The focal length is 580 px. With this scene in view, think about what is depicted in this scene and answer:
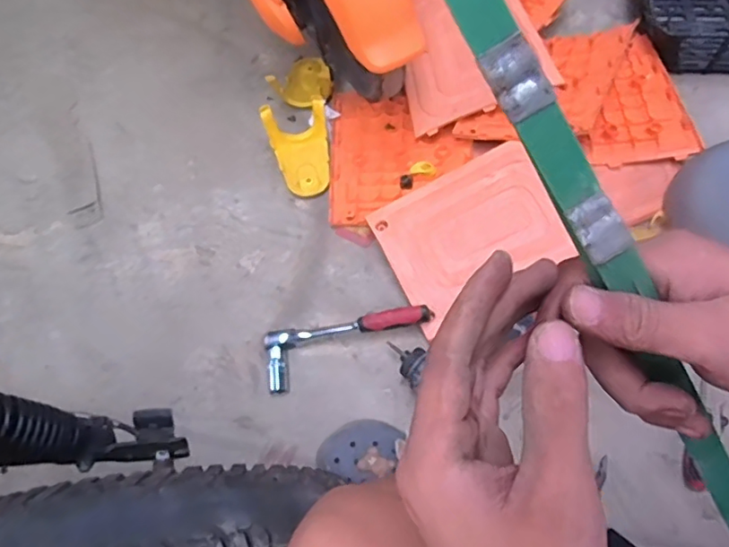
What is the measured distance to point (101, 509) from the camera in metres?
0.405

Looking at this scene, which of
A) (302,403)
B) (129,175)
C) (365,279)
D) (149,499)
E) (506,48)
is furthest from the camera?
(129,175)

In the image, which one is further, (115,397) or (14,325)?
(14,325)

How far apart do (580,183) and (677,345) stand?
0.072 metres

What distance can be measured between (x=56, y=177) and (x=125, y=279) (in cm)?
28.6

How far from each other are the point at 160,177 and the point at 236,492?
0.768 m

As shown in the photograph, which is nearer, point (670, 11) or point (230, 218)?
point (230, 218)

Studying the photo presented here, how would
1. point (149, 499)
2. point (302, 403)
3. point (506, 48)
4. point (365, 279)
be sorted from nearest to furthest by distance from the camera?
1. point (506, 48)
2. point (149, 499)
3. point (302, 403)
4. point (365, 279)

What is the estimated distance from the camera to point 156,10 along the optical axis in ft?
4.351

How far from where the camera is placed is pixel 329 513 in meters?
0.328

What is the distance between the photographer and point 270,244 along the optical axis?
96.8 cm

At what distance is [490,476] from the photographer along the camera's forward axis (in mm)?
192

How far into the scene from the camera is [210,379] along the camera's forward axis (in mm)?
852

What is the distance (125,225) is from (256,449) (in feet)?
1.551

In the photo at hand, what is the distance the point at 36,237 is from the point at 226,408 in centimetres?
47.7

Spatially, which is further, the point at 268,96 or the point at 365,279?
the point at 268,96

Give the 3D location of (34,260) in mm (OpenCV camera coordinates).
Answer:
(-540, -21, 993)

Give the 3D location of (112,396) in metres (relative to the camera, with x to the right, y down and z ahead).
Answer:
(-0.352, 0.173, 0.841)

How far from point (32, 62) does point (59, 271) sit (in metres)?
0.546

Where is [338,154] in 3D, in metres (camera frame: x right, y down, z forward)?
(-0.045, -0.211, 1.030)

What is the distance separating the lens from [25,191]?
42.58 inches

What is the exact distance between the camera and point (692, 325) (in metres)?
0.204

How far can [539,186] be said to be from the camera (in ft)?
2.859
